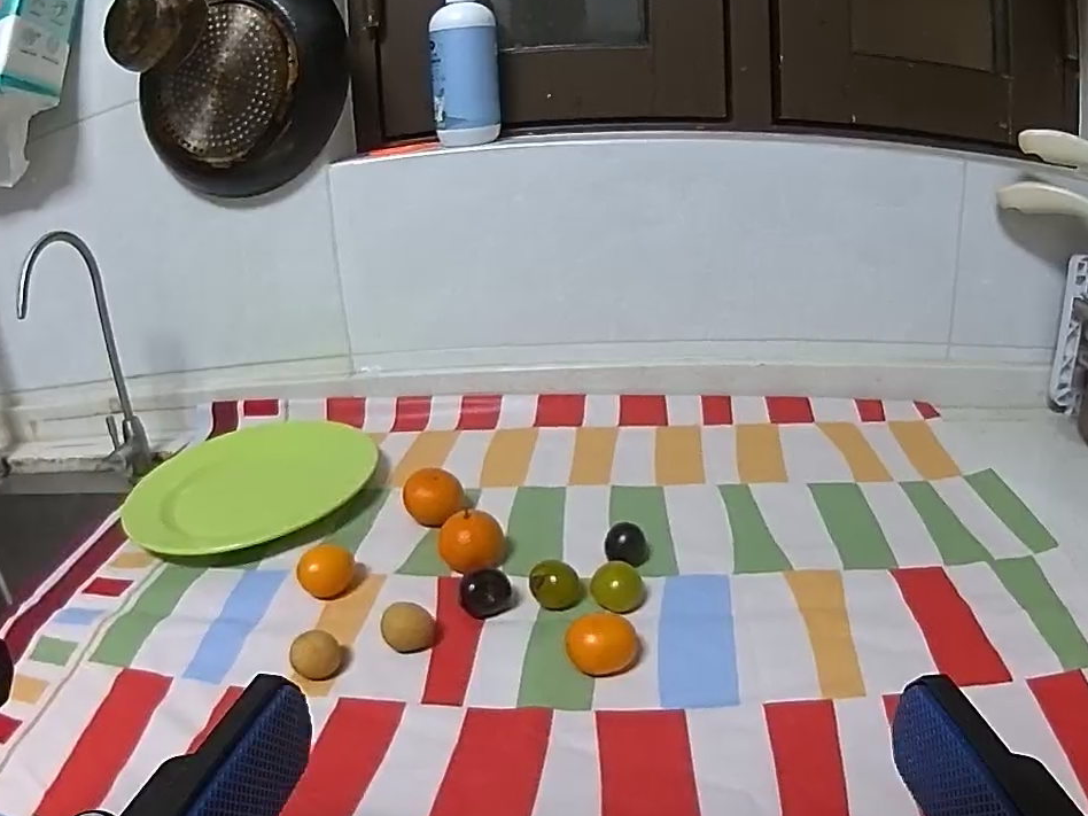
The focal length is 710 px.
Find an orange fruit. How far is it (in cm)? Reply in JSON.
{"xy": [601, 640], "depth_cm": 33.5}
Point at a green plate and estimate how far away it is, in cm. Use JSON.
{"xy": [238, 490], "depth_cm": 52.3}
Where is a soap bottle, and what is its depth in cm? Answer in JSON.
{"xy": [461, 35], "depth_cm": 51.6}
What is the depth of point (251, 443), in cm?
58.4
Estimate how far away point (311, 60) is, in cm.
48.6
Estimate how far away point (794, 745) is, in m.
0.293
